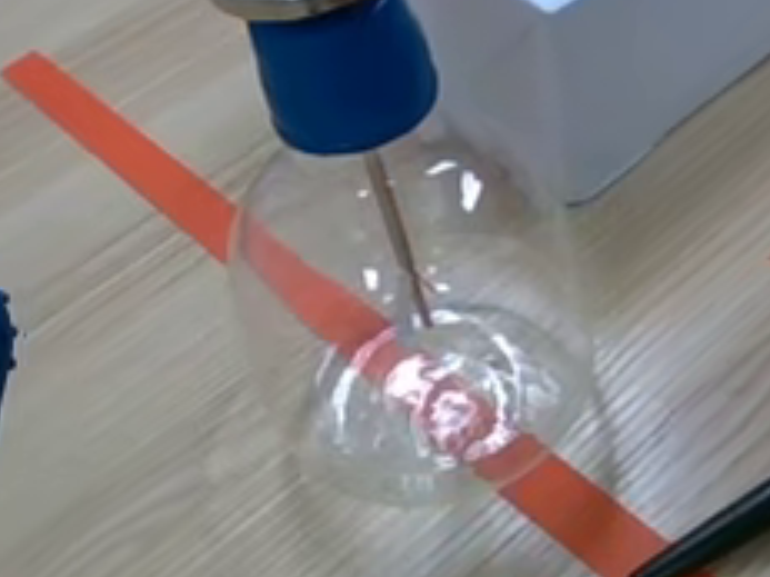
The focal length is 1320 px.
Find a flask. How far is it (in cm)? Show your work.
Pixel: (401, 265)
Edges: (238, 221), (512, 166)
Size in the image = √((512 - 238)² + (221 - 166)²) = 279 px
True size ≈ 7.2 cm
Distance from the camera = focal length · true size / size in the image = 1320 · 7.2 / 279 = 34.1 cm
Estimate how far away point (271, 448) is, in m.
0.39
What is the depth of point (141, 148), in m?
0.50
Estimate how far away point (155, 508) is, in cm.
38.4
